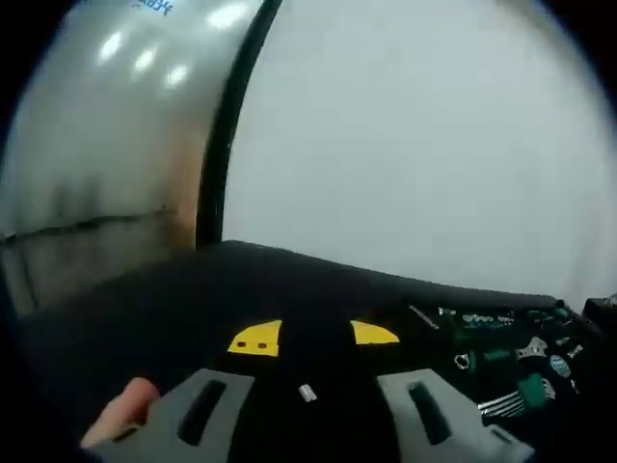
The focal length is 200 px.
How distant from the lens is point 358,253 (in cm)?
47.4

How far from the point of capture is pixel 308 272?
0.353 m

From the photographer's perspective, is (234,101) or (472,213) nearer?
(472,213)

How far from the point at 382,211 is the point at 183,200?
484 millimetres

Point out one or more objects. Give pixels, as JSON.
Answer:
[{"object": "toolbox", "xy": [501, 347]}, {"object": "silver wrench", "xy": [532, 351]}]

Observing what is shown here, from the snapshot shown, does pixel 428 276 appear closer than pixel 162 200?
No

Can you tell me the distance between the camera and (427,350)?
0.143 metres

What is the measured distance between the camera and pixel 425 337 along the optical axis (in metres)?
0.166

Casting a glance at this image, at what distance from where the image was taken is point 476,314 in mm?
211

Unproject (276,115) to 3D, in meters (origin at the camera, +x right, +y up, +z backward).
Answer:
(-0.094, 0.298, -0.462)

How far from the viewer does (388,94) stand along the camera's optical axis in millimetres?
397

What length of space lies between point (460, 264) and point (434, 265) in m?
0.080

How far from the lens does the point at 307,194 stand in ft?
1.568

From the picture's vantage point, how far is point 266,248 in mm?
489

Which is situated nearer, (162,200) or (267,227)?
(162,200)

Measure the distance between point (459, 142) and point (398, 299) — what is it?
1.369 ft

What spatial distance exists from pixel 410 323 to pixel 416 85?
1.761 feet

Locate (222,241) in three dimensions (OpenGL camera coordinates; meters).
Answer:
(-0.234, -0.028, -0.491)
